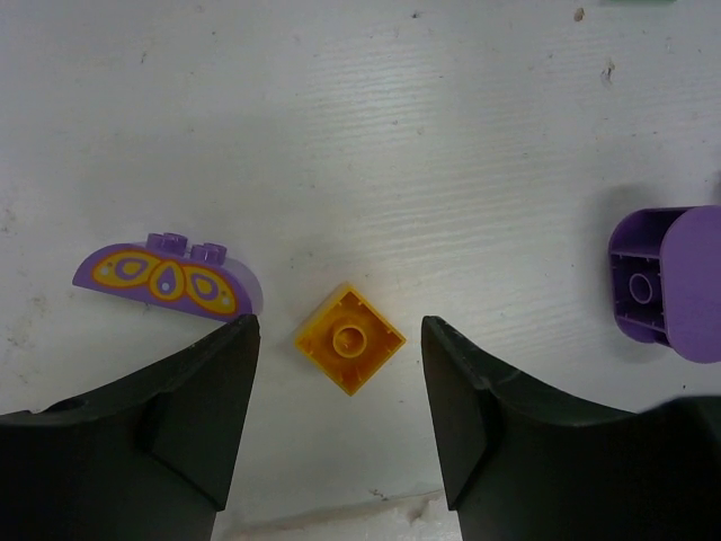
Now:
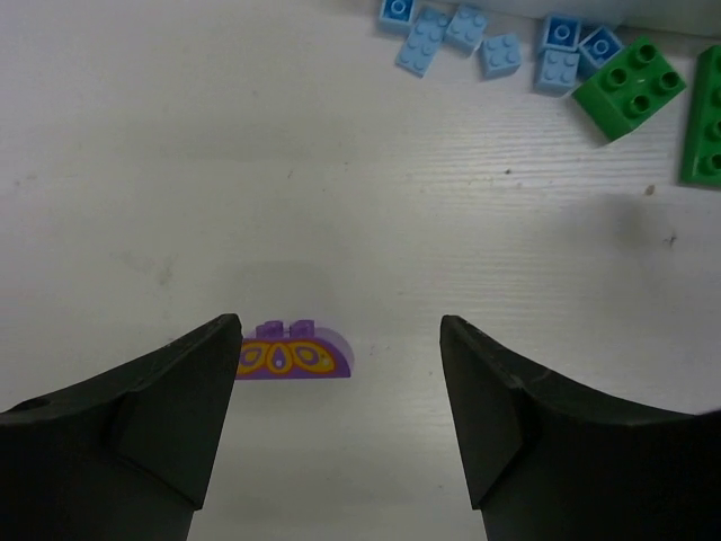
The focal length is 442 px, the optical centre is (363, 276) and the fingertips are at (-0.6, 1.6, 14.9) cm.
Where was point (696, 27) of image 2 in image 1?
out of view
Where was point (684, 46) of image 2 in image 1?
out of view
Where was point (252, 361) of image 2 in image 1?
[132, 274]
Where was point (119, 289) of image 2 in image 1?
out of view
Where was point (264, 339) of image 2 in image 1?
[155, 252]
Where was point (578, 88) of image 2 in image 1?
out of view
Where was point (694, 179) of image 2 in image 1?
out of view
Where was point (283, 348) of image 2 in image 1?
[175, 270]
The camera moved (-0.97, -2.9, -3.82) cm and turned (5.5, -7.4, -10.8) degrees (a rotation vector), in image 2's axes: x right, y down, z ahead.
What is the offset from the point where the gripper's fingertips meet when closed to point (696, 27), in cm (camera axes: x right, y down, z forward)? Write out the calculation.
In image 1: out of view, so can't triangulate
Estimated depth ≈ 20.5 cm
Right of the camera ≈ 15.6 cm
Down from the camera ≈ -11.7 cm
From the fingertips = (right, down, depth) - fingertips = (15.6, -11.7, 20.5) - (-0.6, 1.6, 14.9) = (16.2, -13.3, 5.6) cm
If I closed now, would that point be between the fingertips? no
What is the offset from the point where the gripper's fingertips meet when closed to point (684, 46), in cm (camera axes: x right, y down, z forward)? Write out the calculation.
In image 1: out of view, so can't triangulate
Estimated depth ≈ 21.5 cm
Right of the camera ≈ 15.8 cm
Down from the camera ≈ -11.3 cm
From the fingertips = (right, down, depth) - fingertips = (15.8, -11.3, 21.5) - (-0.6, 1.6, 14.9) = (16.4, -12.9, 6.6) cm
If I closed now, would that point be between the fingertips? no
